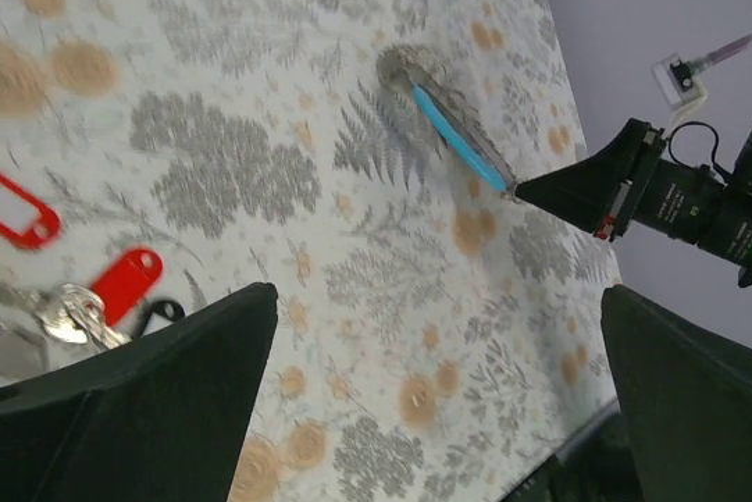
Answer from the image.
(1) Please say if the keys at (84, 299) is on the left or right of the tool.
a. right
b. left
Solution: b. left
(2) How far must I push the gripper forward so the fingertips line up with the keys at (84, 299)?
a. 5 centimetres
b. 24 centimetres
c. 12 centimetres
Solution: a. 5 centimetres
